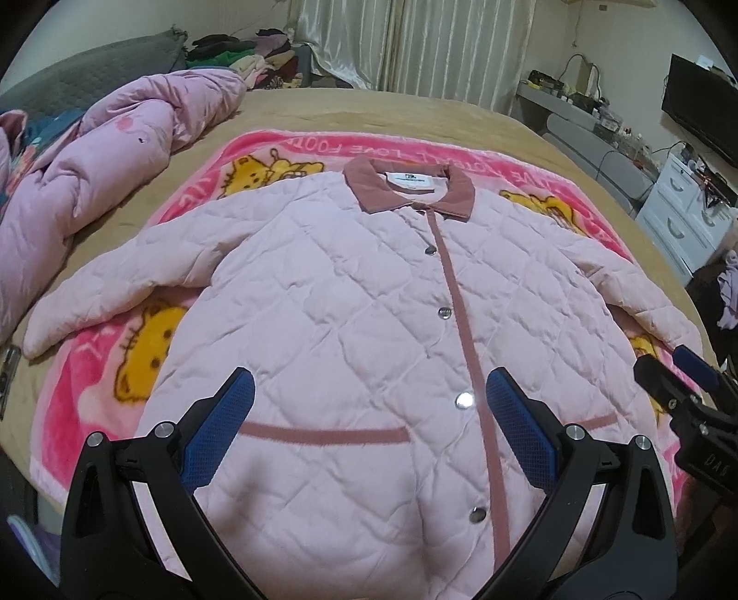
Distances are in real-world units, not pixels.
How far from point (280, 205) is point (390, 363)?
294mm

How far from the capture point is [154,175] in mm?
560

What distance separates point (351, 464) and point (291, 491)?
0.047m

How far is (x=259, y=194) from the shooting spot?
0.418 meters

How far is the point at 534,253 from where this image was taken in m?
0.381

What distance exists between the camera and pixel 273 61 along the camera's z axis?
147.0cm

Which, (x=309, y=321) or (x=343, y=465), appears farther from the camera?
(x=309, y=321)

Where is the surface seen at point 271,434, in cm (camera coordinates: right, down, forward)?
(-7.1, 10.3, 18.3)

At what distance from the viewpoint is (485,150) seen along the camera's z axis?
70.8 cm

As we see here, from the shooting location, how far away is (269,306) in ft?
0.916

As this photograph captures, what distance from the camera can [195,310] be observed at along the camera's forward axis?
263 mm

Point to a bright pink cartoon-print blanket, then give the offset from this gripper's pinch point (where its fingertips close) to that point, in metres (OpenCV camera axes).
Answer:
(152, 342), offset (-0.255, 0.021, 0.133)

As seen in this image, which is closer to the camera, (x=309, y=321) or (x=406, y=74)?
(x=309, y=321)

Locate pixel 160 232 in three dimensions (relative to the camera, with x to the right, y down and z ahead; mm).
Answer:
(-323, -97, 347)

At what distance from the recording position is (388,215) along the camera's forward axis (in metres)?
0.408

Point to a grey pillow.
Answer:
(92, 78)

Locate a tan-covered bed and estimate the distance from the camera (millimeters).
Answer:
(406, 111), 1000 millimeters

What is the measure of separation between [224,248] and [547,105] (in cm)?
270.3

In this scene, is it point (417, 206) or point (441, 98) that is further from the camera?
point (441, 98)

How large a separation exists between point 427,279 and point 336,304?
11.1cm
